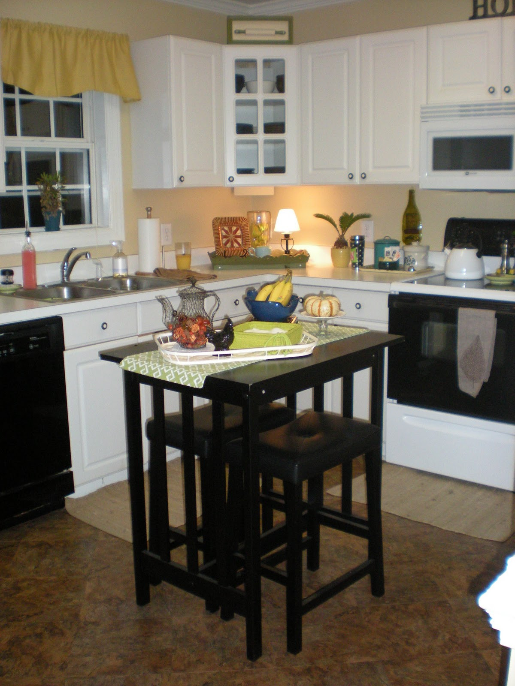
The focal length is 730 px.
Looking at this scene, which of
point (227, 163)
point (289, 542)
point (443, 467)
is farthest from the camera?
point (227, 163)

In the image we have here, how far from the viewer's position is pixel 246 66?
3.91 m

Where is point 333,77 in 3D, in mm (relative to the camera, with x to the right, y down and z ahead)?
(398, -1390, 3801)

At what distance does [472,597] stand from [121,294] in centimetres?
185

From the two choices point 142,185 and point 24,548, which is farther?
point 142,185

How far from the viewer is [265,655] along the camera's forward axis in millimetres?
2119

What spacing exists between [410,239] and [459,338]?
36.8 inches

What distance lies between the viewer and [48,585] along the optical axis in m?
2.52

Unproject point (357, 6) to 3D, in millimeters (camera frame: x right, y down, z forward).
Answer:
(554, -1873, 4039)

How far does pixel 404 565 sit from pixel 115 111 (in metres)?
2.66

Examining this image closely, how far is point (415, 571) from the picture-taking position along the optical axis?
2.57 m

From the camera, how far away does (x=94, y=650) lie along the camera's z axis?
85.0 inches

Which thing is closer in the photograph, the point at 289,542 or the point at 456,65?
the point at 289,542

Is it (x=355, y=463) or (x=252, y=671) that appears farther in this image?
(x=355, y=463)

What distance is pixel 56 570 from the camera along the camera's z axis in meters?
2.62

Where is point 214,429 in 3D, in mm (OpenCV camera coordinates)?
(-118, 240, 2012)

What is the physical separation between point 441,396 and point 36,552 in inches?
73.0

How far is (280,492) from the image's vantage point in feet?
10.4

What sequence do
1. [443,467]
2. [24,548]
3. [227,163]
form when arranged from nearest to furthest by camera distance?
[24,548] → [443,467] → [227,163]

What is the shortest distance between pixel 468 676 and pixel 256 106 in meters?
3.02

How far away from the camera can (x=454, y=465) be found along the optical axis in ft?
10.9

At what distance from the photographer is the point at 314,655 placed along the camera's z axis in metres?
2.12

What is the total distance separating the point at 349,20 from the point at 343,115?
69 cm
